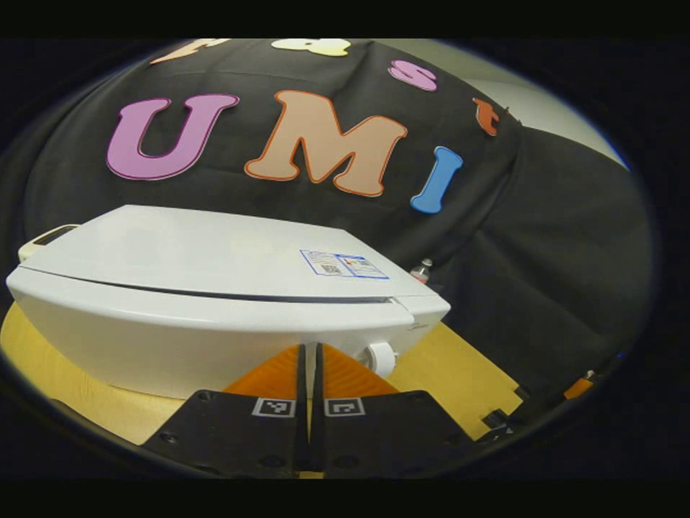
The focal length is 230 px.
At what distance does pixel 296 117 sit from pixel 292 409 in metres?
0.540

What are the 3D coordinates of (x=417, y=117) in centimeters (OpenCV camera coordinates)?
(21.5, -43.5, 49.6)

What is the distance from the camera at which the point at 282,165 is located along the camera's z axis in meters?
0.442

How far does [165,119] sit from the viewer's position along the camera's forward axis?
11.55 inches

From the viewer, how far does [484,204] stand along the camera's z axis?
0.633 metres

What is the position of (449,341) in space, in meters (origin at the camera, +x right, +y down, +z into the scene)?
(0.305, 0.259, 0.567)

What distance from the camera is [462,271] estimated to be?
0.784m

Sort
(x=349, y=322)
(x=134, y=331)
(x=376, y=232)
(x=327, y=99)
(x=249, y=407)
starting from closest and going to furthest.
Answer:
(x=249, y=407) < (x=134, y=331) < (x=349, y=322) < (x=327, y=99) < (x=376, y=232)

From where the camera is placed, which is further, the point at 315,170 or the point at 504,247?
the point at 504,247

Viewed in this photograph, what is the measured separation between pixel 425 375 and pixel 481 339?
0.520 meters

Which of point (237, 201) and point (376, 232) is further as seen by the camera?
point (376, 232)

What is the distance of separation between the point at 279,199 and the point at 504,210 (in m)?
0.704

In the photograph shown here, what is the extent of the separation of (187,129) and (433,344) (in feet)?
2.691

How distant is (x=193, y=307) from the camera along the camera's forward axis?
0.350ft

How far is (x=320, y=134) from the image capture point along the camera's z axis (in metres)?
0.441

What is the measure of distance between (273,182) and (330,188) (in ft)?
0.432

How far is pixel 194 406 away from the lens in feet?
0.175

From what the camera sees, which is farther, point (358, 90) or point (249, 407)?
point (358, 90)

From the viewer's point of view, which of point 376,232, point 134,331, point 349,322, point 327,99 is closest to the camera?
point 134,331

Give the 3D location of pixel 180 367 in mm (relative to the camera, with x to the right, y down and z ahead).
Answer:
(-112, 88, 113)

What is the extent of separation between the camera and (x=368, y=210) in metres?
0.578

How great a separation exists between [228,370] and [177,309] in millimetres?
68

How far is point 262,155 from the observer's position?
415 mm
